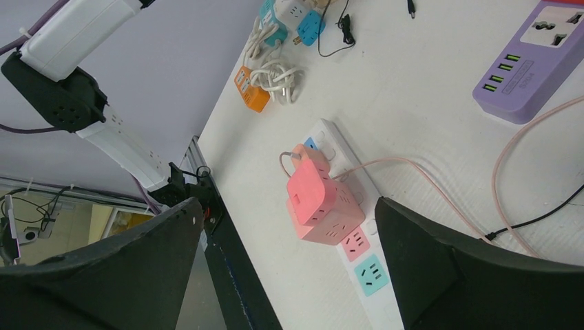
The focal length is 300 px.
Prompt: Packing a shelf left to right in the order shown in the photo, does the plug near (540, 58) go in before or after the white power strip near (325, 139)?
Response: after

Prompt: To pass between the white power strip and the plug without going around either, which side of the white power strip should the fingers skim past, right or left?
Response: right

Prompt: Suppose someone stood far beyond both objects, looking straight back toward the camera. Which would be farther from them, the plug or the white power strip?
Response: the plug

